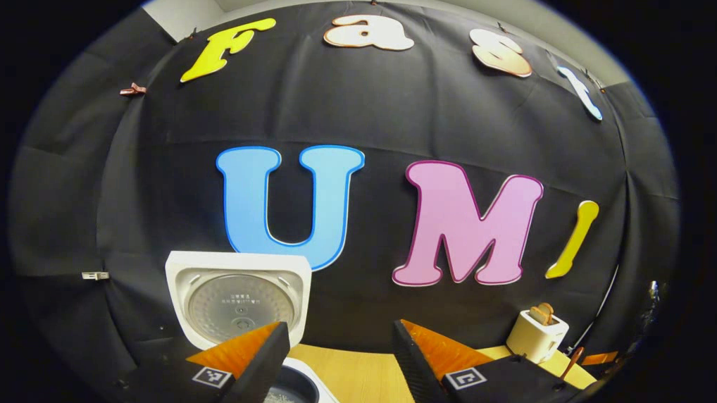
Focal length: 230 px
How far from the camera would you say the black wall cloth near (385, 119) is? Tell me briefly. Looks like 45.4 cm.
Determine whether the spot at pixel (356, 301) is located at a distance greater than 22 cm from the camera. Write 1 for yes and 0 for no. 1
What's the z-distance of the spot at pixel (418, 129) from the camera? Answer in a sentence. I'd say 45.1 cm.
